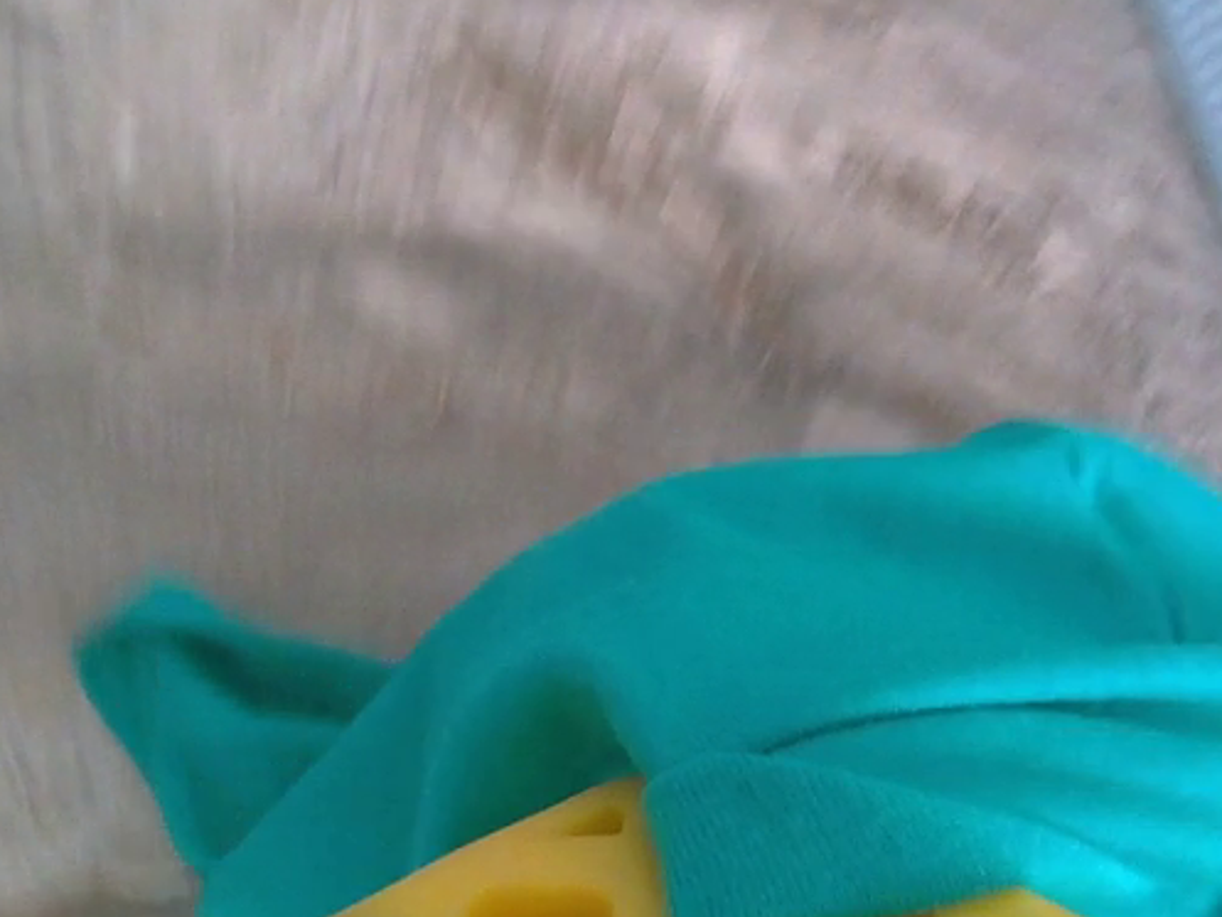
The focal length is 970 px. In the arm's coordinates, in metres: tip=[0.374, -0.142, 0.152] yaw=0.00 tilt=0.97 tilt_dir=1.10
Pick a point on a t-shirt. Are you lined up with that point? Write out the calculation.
T-shirt: at (913, 696)
Where the gripper would land if lowered vertically: (691, 836)
Gap right in the image ≈ 0.022 m
Gap up in the image ≈ 0.014 m
Image right, in the arm's axes = (cos(yaw), sin(yaw)) = (cos(0.00), sin(0.00)) = (1.000, 0.000)
Image up, in the arm's axes = (-sin(yaw), cos(yaw)) = (0.000, 1.000)
Move = gap right × image right + gap up × image up = 0.022 × (1.000, 0.000) + 0.014 × (0.000, 1.000) = (0.022, 0.014) m
Target = tip + move = (0.374, -0.142) + (0.022, 0.014) = (0.396, -0.128) m
Length of the move = √(0.022² + 0.014²) = 0.026 m
Lined up (within 0.02 m)? 0.026 ≥ 0.02, so no
